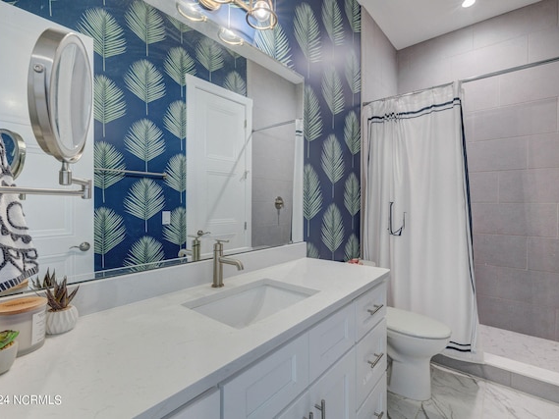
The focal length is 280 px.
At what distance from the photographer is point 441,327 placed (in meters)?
1.57

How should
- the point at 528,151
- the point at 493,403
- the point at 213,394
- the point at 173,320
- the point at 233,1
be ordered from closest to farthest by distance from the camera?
the point at 213,394, the point at 173,320, the point at 233,1, the point at 493,403, the point at 528,151

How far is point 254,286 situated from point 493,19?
2996mm

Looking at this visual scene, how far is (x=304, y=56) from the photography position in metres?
1.71

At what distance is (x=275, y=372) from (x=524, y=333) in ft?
8.51

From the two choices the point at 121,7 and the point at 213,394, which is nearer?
the point at 213,394

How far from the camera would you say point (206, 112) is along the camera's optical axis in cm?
118

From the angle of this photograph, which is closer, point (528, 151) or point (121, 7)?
point (121, 7)

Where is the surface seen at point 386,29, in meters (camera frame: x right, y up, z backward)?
(1.00, 1.67, -2.57)

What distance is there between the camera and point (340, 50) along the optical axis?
6.64 ft

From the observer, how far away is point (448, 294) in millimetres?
1830

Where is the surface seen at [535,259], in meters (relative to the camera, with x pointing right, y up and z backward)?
(2.05, -0.40, -2.17)

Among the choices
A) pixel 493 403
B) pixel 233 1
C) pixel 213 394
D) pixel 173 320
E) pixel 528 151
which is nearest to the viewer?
pixel 213 394

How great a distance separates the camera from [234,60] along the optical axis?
131cm

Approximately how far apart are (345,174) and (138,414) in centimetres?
190

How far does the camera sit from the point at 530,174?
2.19m

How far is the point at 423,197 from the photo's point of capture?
193cm

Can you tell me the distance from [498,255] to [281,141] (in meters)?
2.16

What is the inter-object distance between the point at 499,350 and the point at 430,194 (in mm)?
1293

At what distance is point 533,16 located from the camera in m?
2.18

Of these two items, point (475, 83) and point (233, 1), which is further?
point (475, 83)

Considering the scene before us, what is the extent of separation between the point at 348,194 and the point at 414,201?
0.47 metres

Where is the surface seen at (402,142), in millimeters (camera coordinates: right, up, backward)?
(913, 495, -2047)
